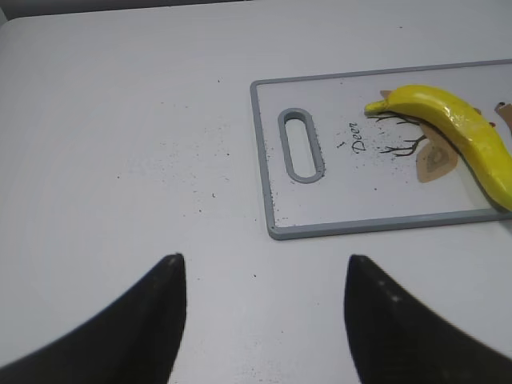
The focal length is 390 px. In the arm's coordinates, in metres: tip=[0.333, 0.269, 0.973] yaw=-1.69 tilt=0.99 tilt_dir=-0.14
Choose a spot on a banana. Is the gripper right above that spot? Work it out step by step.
Banana: pixel (470, 132)
Going straight down, the gripper lands: below the image
Gap right in the image ≈ 0.211 m
Gap up in the image ≈ 0.229 m
Image right, in the arm's axes = (cos(yaw), sin(yaw)) = (cos(-1.69), sin(-1.69)) = (-0.119, -0.993)
Image up, in the arm's axes = (-sin(yaw), cos(yaw)) = (0.993, -0.119)
Move = gap right × image right + gap up × image up = 0.211 × (-0.119, -0.993) + 0.229 × (0.993, -0.119) = (0.202, -0.237) m
Target = tip + move = (0.333, 0.269) + (0.202, -0.237) = (0.535, 0.032) m
Length of the move = √(0.202² + (-0.237)²) = 0.311 m
Lined up (within 0.02 m)? 0.311 ≥ 0.02, so no
